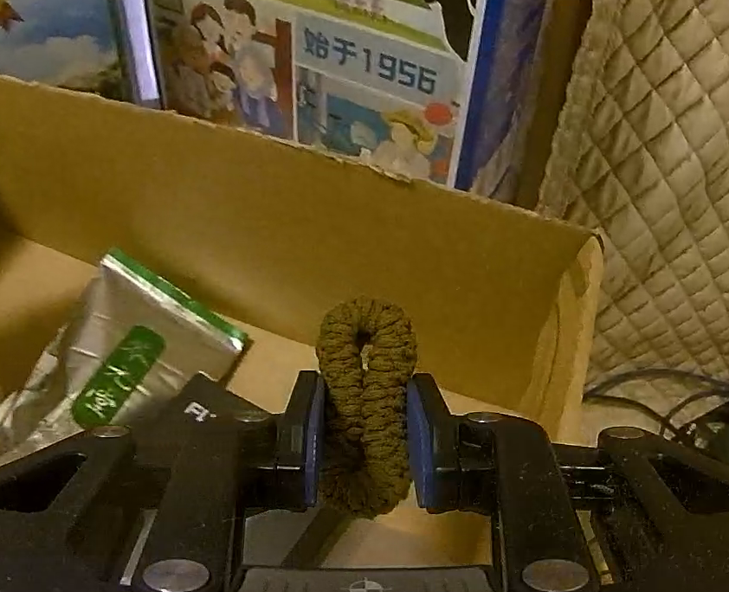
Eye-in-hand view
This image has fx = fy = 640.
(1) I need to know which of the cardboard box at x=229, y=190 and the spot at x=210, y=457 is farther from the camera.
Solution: The cardboard box at x=229, y=190.
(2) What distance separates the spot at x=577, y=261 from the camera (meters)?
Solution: Approximately 0.210 m.
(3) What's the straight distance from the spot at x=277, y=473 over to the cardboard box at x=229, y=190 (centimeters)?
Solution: I'd say 18.2 cm.
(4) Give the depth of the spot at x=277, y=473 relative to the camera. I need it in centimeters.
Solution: Maybe 9.3 cm.
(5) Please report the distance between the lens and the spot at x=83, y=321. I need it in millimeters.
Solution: It's 284 mm away.
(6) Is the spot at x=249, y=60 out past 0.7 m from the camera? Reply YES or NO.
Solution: NO
